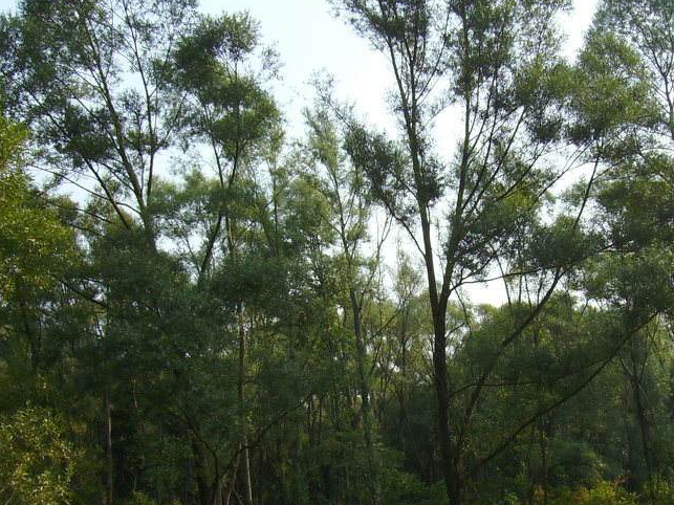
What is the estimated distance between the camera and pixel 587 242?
40.5 feet

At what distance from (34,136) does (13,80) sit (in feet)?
3.68

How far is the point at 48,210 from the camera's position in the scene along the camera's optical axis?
13.9 metres

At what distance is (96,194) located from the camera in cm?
1546

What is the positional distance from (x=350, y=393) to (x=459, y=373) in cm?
1056

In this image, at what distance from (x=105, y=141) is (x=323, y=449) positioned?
15.8 meters

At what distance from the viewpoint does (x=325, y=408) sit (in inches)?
1336

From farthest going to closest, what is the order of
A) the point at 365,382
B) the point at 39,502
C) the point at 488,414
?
the point at 365,382
the point at 488,414
the point at 39,502

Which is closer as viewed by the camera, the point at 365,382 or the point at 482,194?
the point at 482,194

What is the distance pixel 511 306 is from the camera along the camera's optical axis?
24198 mm

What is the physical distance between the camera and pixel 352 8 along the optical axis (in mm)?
14323

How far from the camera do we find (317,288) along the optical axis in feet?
57.2

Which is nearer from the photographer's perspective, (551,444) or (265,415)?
(265,415)

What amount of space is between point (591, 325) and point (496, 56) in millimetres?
5281

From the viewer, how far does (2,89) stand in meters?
14.2

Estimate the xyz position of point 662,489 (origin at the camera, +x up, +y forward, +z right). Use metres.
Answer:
(-7.06, 20.79, 9.68)

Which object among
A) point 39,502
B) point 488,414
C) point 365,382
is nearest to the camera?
point 39,502

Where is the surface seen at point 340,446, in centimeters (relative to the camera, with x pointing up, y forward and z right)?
(-667, 2498, 13)

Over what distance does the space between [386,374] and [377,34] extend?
2076cm

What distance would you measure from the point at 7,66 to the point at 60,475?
762 centimetres

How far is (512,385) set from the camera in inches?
509

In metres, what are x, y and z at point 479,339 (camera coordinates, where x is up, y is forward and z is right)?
(-1.66, 13.67, 2.71)
